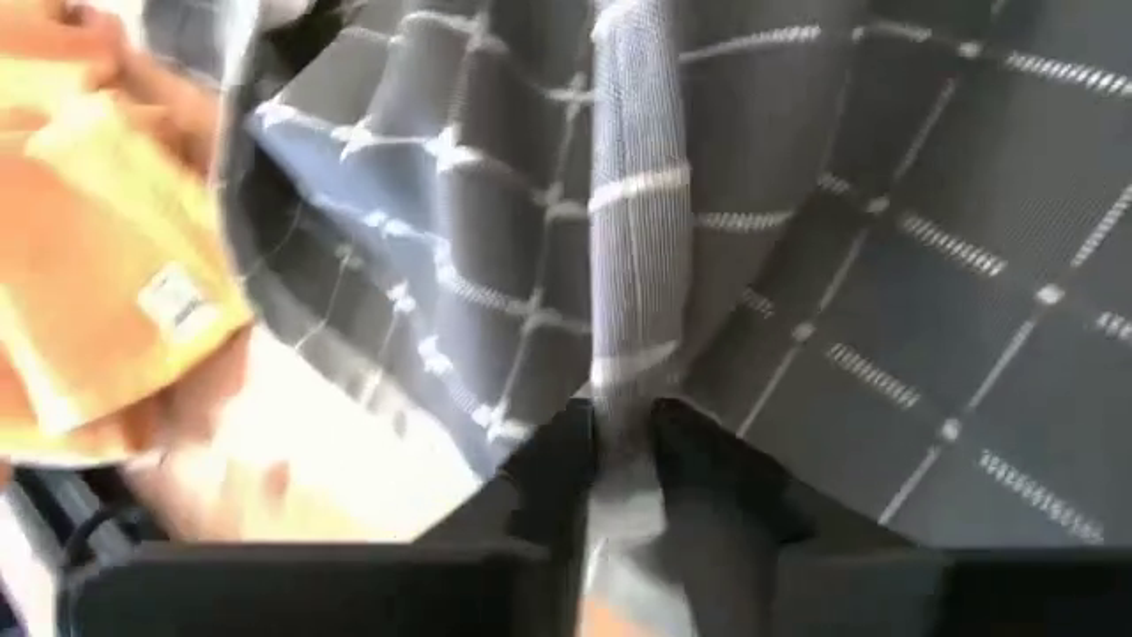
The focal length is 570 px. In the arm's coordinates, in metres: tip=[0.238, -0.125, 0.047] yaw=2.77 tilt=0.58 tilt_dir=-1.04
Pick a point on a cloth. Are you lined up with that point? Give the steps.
Cloth: at (124, 306)
Where the gripper would land: (623, 424)
Offset right in the image ≈ -0.260 m
Offset up in the image ≈ 0.029 m
Image right, in the arm's axes = (cos(yaw), sin(yaw)) = (cos(2.77), sin(2.77)) = (-0.932, 0.363)
Image up, in the arm's axes = (-sin(yaw), cos(yaw)) = (-0.363, -0.932)
Move = offset right * image right + offset up * image up = -0.260 * (-0.932, 0.363) + 0.029 * (-0.363, -0.932) = (0.232, -0.121) m
Goal = tip + move = (0.238, -0.125) + (0.232, -0.121) = (0.470, -0.246) m
Distance to move = sqrt(0.232^2 + (-0.121)^2) = 0.262 m
Lined up (within 0.02 m)? 0.262 >= 0.02, so no
